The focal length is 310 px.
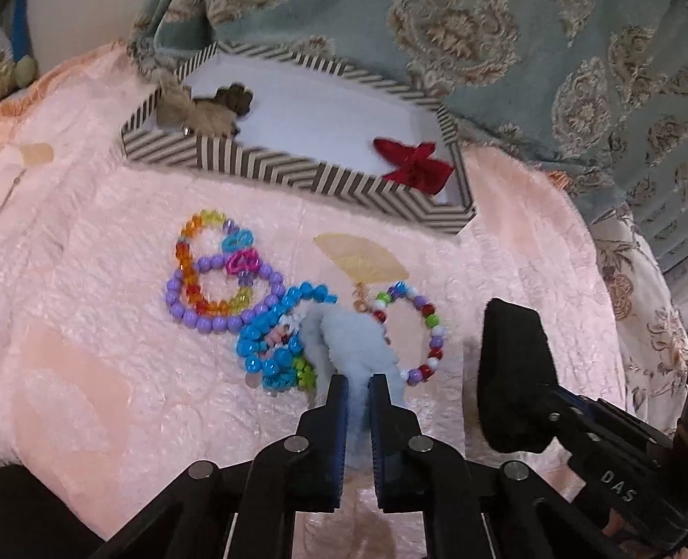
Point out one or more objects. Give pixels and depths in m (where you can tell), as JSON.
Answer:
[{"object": "light blue fuzzy hair tie", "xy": [354, 348]}, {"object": "striped box", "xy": [258, 160], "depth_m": 0.225}, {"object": "multicoloured bead bracelet", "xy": [433, 325]}, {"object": "red bow", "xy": [412, 165], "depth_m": 0.290}, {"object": "brown clip", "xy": [231, 98], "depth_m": 0.258}, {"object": "blue bracelet", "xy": [258, 348]}]

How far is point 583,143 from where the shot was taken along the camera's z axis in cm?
44.7

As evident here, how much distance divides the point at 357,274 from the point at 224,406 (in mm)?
129

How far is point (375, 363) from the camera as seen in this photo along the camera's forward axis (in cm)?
13.7

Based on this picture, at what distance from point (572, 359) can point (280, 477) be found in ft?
1.063

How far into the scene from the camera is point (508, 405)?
144 mm

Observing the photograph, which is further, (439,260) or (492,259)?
(492,259)

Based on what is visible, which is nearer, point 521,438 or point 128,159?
point 521,438

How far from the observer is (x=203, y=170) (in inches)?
9.09

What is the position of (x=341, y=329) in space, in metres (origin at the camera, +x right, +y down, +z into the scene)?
(-0.001, 0.024, 0.148)

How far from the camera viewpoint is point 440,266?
0.258 metres

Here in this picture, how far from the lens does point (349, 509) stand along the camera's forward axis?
0.133m

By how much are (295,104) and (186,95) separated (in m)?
0.131

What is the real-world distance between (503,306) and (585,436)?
0.354 ft

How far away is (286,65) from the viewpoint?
336 millimetres

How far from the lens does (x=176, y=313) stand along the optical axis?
0.160 metres

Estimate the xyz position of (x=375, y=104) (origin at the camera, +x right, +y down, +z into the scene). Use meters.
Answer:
(0.040, -0.237, 0.367)

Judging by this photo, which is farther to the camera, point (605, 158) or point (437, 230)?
point (605, 158)
